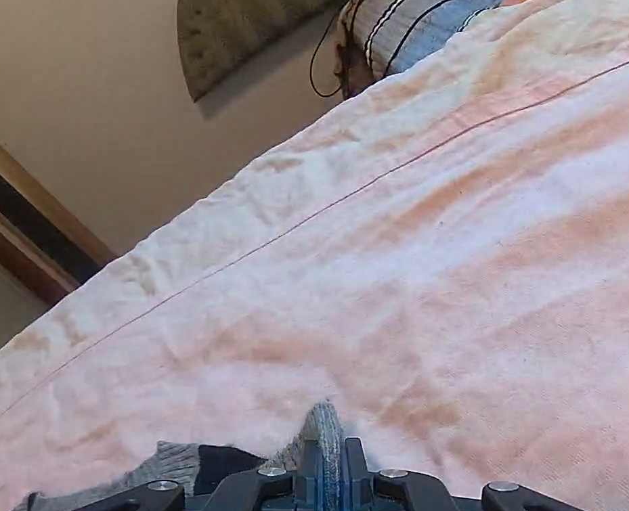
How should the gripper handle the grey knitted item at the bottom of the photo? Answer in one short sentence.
Pinch a fold of the soft fabric gently and lift it slowly so it doesn't snag.
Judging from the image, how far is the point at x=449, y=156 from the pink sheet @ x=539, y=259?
10.2 cm
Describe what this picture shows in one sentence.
A black gripper pinches a grey knitted item over a bed covered with a pink and white sheet, with a striped fabric item and a beige surface beyond it.
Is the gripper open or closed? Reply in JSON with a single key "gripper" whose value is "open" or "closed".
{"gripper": "closed"}
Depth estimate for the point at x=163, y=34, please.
105.2 cm
